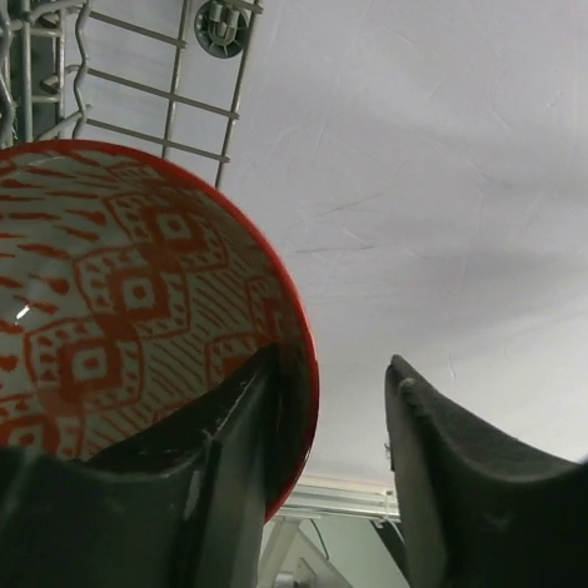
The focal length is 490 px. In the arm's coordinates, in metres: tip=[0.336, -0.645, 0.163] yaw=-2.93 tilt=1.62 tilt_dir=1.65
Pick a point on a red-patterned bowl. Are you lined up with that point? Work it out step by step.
Red-patterned bowl: pixel (110, 287)
Spot straight below the gripper: (269, 343)
Gap right in the picture ≈ -0.013 m
Gap up in the picture ≈ -0.016 m, after correcting for the viewing angle (in raw pixels, the point is above the landing spot)
Picture right, in the arm's axes = (cos(yaw), sin(yaw)) = (cos(-2.93), sin(-2.93)) = (-0.978, -0.210)
Picture up, in the arm's axes = (-sin(yaw), cos(yaw)) = (0.210, -0.978)
Move = gap right · picture right + gap up · picture up = -0.013 · (-0.978, -0.210) + (-0.016) · (0.210, -0.978) = (0.009, 0.018) m
Target = tip + move = (0.336, -0.645) + (0.009, 0.018) = (0.345, -0.627) m
Distance to move = √(0.009² + 0.018²) = 0.02012 m
Lined up (within 0.02 m)? 0.02012 ≥ 0.02, so no
